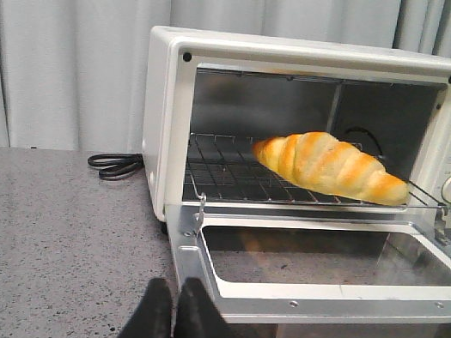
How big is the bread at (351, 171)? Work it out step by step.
Real size ≈ 15.1 cm
Edges: (256, 142), (407, 188)
Size in pixels = √((407 − 256)² + (188 − 142)²) = 158 px
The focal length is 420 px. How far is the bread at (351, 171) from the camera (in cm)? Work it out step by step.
Depth = focal length × real size / size in pixels = 420 × 15.1 / 158 = 40.1 cm
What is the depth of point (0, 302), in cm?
33.9
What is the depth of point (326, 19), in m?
0.664
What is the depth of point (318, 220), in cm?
44.3
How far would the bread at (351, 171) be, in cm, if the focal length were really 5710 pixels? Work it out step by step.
Depth = focal length × real size / size in pixels = 5710 × 15.1 / 158 = 545.7 cm
